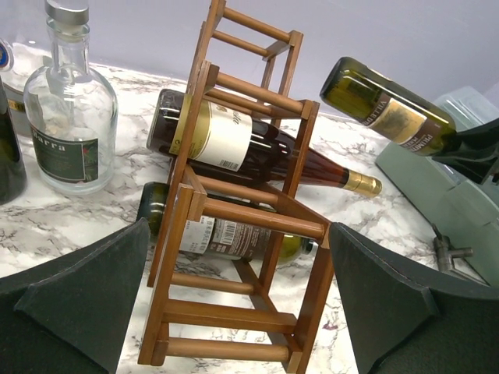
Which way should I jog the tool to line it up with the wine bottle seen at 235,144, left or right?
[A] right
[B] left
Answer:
[B]
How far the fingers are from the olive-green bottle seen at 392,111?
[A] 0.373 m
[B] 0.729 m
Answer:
[A]
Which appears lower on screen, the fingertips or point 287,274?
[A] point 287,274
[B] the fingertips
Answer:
[A]
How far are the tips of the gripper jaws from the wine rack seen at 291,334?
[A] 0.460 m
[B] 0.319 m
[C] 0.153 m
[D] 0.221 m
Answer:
[C]
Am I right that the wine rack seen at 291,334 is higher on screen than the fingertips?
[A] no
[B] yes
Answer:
[A]
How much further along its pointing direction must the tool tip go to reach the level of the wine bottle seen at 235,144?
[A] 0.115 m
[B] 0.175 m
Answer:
[B]
